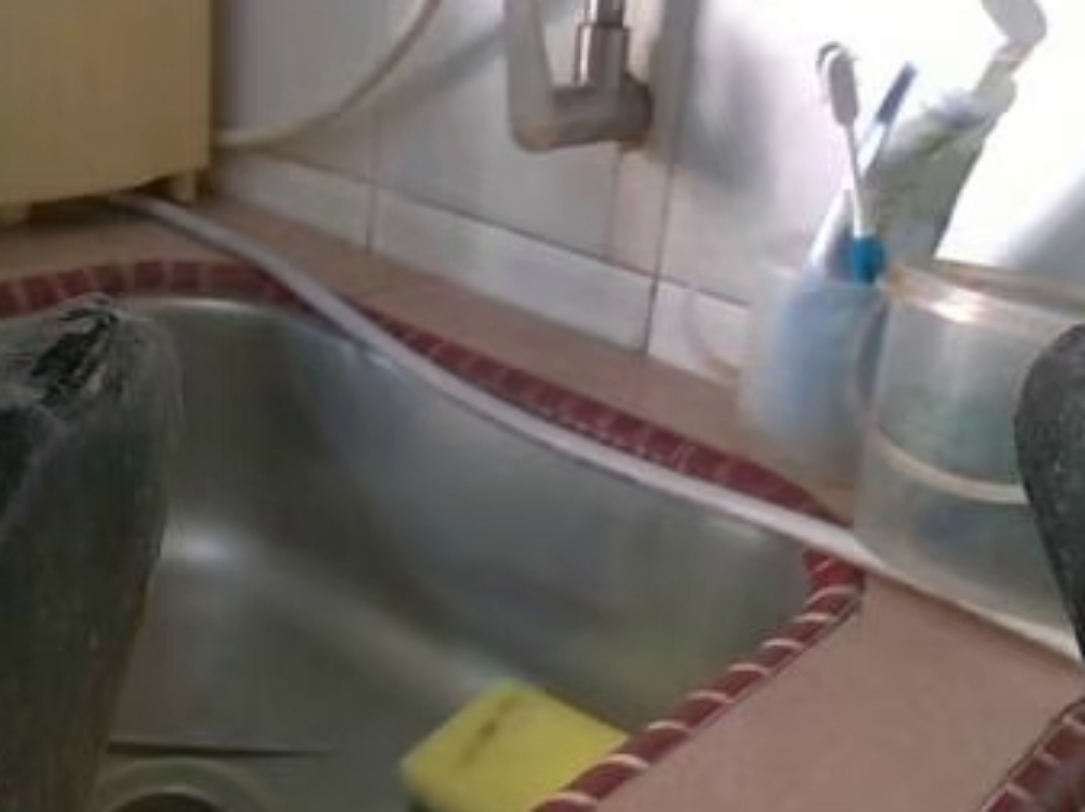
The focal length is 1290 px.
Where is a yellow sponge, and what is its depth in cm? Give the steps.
Position in the image: (512, 749)
Edge pixels: (430, 810), (568, 704)
Size in pixels = sqrt((568 - 430)**2 + (810 - 704)**2) = 174 px
True size ~ 7.1 cm
Depth = focal length * true size / size in pixels = 1290 * 7.1 / 174 = 52.6 cm
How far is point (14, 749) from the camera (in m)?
0.068
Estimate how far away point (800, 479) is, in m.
0.481
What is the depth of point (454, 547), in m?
0.582
